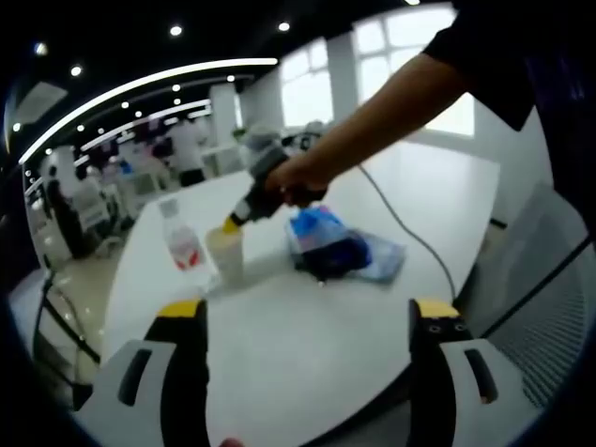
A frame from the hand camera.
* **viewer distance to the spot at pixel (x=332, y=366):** 19.0 cm
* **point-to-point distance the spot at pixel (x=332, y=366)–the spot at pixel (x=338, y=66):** 372.7 cm
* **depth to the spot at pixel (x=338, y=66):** 255.3 cm
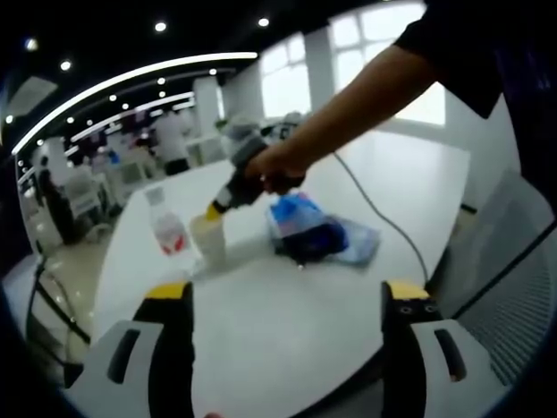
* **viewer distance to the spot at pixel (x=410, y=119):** 181.0 cm
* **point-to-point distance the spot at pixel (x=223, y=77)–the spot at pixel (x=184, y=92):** 156.0 cm
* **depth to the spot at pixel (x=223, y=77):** 544.2 cm
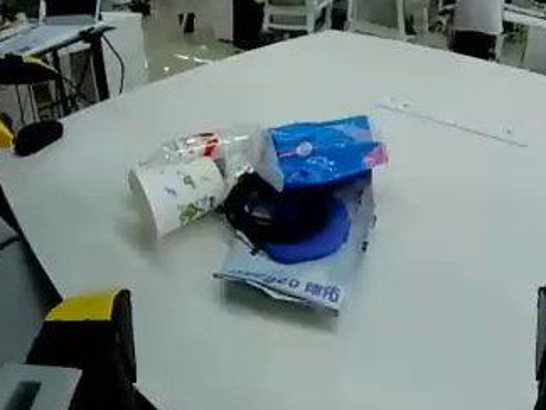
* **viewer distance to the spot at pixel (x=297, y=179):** 33.2 cm
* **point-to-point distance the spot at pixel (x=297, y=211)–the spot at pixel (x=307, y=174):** 3.9 cm
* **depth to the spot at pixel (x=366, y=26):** 242.7 cm
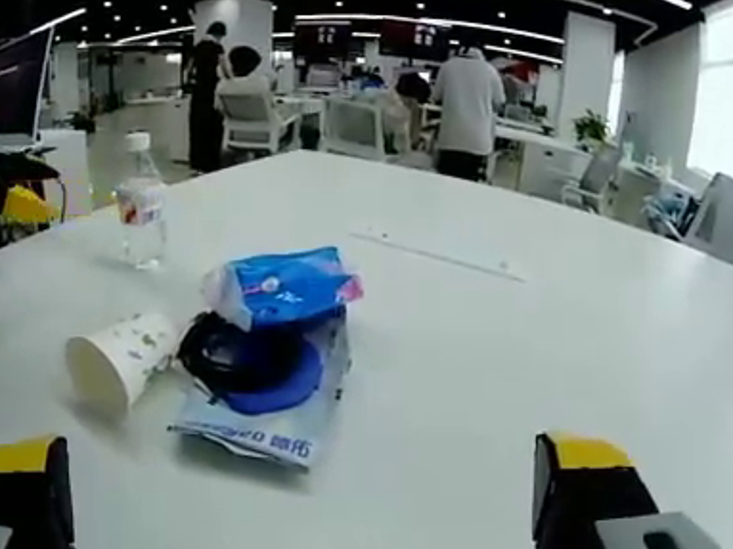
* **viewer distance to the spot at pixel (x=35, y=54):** 50.6 cm
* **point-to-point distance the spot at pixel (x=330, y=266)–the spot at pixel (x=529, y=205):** 79.4 cm
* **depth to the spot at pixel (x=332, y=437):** 29.0 cm
